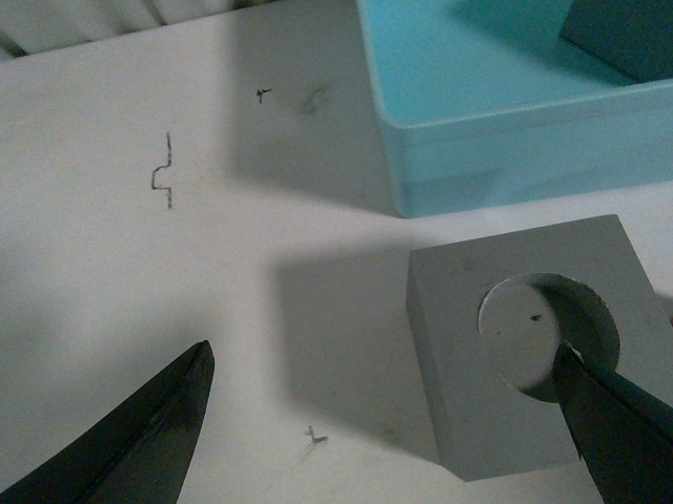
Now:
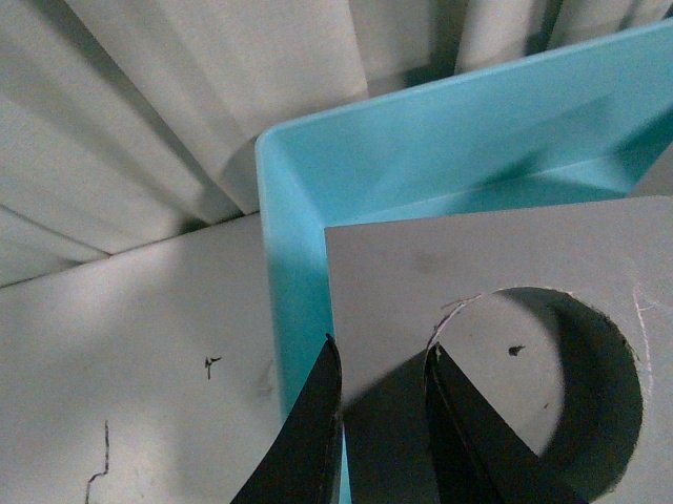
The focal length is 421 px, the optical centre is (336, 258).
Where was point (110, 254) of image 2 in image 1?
[165, 23]
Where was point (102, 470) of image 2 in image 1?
[165, 164]
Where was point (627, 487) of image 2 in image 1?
out of view
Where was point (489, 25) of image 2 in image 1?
out of view
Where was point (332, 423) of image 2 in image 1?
on the gripper
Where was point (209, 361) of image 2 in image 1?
[261, 92]
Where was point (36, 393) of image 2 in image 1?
[103, 118]
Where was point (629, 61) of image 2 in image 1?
out of view
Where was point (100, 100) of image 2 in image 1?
out of view
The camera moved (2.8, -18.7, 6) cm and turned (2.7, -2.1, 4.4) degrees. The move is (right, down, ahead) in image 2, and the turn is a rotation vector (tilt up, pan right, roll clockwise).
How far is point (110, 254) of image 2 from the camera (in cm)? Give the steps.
In image 1: (165, 23)
Lens distortion: small
Corrected for the turn = (165, 23) rotated by (-2.7, 2.1, -4.4) degrees = (170, 64)
Parallax in y = 64 - 254 = -190 px
Pixels from centre = 64 - 258 = -194 px
Depth = (focal length * move down - pixels from centre * move ahead) / parallax = (421 * (-18.7) - (-194) * 6) / (-190) = (-7872.7 - (-1164)) / (-190) = -6708.7 / (-190) = 35.3 cm
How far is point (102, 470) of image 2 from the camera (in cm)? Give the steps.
In image 1: (165, 164)
Lens distortion: small
Corrected for the turn = (165, 164) rotated by (-2.7, 2.1, -4.4) degrees = (178, 198)
Parallax in y = 198 - 470 = -272 px
Pixels from centre = 198 - 258 = -60 px
Depth = (focal length * move down - pixels from centre * move ahead) / parallax = (421 * (-18.7) - (-60) * 6) / (-272) = (-7872.7 - (-360)) / (-272) = -7512.7 / (-272) = 27.6 cm
